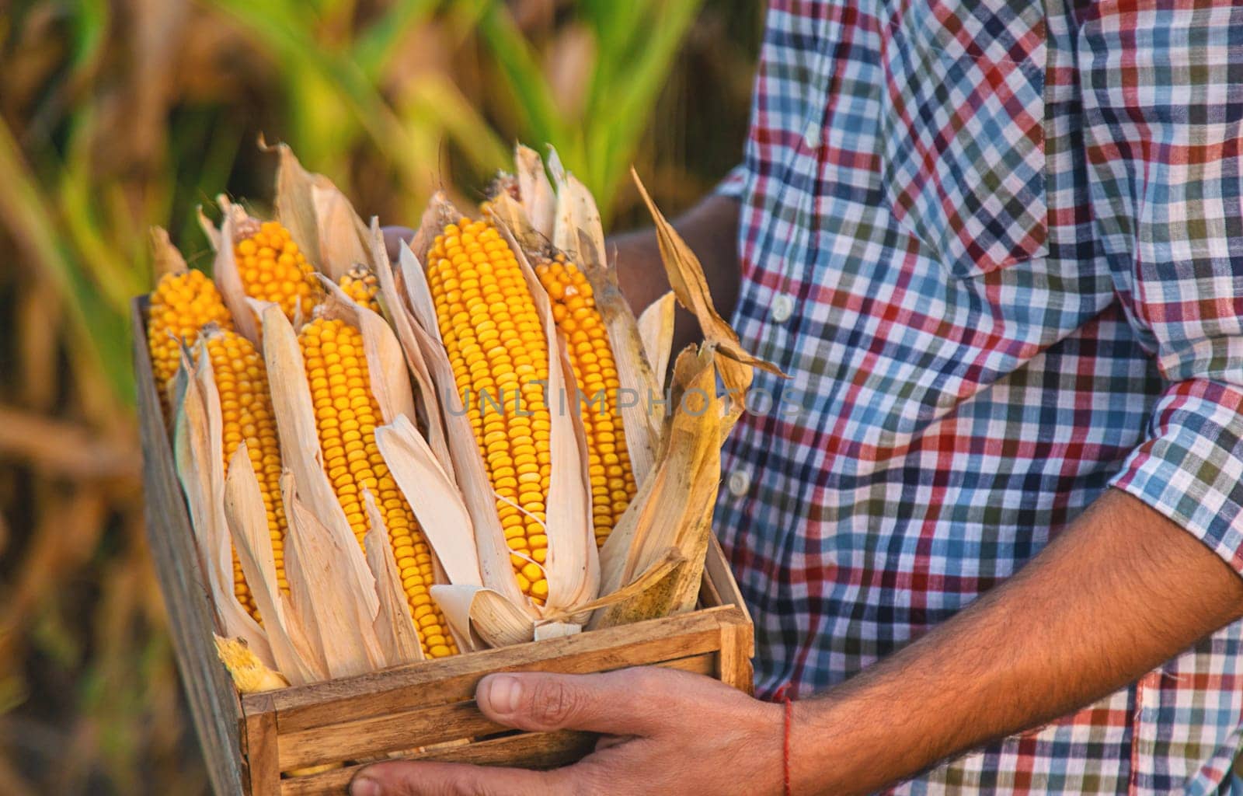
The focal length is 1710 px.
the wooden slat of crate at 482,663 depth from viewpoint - 669 mm
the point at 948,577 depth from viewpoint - 814 mm
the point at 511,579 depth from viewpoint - 720 mm
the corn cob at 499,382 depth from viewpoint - 754 mm
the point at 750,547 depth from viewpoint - 888 mm
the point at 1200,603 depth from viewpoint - 720 mm
